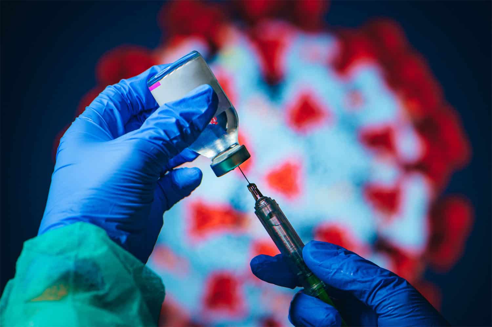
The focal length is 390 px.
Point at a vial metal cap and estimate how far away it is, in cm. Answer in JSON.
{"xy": [230, 160], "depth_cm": 19.4}
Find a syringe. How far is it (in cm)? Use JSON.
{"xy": [288, 242], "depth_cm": 20.2}
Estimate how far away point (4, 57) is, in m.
0.276
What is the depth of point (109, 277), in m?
0.152
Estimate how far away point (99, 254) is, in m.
0.152
